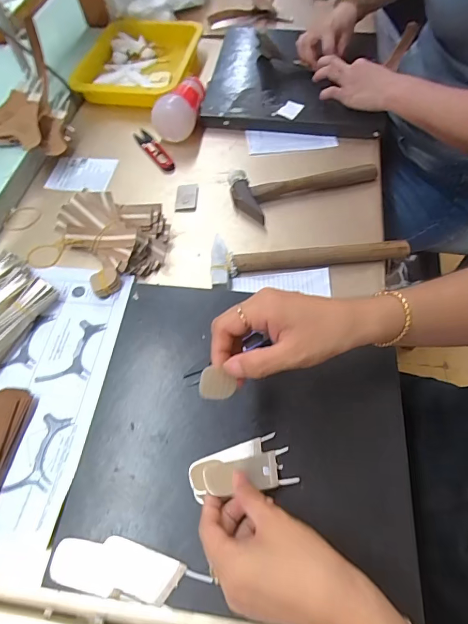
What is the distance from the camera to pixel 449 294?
33.1cm

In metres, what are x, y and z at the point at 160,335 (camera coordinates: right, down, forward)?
(-0.082, 0.025, 0.433)

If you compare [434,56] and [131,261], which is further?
[434,56]

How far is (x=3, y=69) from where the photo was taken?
703 mm

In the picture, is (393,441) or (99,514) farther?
(393,441)

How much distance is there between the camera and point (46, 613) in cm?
33.4

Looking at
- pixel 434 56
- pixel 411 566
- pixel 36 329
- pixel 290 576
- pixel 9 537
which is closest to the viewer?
pixel 290 576

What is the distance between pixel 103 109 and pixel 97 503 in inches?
25.10

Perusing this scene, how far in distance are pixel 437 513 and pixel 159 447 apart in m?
0.273

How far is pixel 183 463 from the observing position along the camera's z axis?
0.364m

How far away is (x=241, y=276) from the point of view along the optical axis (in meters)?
0.487

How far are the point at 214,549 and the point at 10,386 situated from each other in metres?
0.289

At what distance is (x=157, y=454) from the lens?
37.0 cm

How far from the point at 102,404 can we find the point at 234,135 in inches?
18.47

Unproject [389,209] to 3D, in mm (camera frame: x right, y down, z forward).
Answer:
(287, -190, 705)

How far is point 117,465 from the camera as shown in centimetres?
36.6

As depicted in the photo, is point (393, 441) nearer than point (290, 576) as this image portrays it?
No

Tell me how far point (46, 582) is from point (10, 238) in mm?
423

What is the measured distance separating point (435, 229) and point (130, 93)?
0.590m

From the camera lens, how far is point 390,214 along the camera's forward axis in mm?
705

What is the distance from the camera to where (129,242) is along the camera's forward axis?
18.92 inches

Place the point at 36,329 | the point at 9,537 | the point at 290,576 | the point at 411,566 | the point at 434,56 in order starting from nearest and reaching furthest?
the point at 290,576 < the point at 411,566 < the point at 9,537 < the point at 36,329 < the point at 434,56

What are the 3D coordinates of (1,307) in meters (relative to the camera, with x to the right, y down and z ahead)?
(-0.271, -0.005, 0.460)
